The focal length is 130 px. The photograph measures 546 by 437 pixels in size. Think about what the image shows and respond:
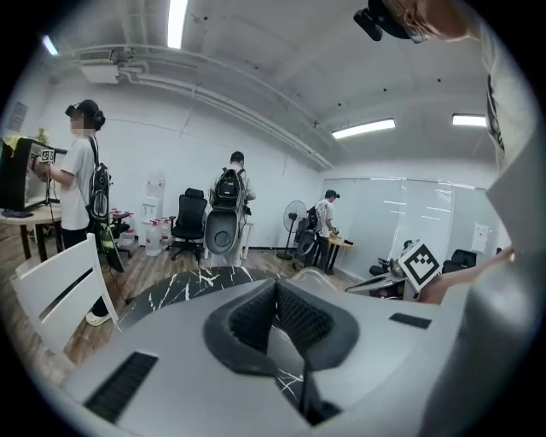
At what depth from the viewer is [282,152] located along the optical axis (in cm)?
300.2

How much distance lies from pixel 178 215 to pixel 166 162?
0.99m

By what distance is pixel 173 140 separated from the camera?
1783 mm

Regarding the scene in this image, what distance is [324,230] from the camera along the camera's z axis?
2.15 m

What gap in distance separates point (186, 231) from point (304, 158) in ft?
11.13

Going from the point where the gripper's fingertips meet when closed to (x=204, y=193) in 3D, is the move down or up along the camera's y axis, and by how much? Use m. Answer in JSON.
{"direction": "up", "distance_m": 0.526}

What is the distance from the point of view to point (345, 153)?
311.7 cm

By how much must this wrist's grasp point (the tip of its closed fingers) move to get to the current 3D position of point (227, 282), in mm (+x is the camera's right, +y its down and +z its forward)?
(-207, 233, 413)

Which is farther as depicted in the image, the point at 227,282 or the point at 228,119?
the point at 228,119

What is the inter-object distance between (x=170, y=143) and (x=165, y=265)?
80.82 inches

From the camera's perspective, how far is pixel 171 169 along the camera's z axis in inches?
74.06

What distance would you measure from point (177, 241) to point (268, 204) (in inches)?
82.42

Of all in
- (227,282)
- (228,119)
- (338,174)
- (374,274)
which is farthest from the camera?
(338,174)

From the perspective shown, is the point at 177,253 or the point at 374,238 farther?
the point at 374,238

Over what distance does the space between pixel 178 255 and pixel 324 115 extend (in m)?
4.34

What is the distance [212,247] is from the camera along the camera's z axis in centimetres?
111.0

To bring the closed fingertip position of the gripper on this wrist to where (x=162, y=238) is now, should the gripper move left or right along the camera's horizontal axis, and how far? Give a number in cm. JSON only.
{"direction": "left", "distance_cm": 181.8}

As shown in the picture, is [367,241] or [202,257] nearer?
[202,257]

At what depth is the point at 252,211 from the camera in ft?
9.32

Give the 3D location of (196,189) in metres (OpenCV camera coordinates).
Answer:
(-1.364, -0.510, 2.109)

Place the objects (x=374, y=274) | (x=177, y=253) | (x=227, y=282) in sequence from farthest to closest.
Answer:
1. (x=374, y=274)
2. (x=177, y=253)
3. (x=227, y=282)

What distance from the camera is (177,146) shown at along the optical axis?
1850 millimetres

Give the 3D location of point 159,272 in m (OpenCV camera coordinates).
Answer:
(-1.433, 0.696, 1.248)

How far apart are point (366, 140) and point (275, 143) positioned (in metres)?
2.41

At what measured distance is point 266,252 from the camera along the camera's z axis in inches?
119.53

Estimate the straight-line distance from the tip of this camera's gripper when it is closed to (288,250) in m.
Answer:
3.58

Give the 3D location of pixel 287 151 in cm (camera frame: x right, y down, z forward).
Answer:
(40.8, -171.3, 307.7)
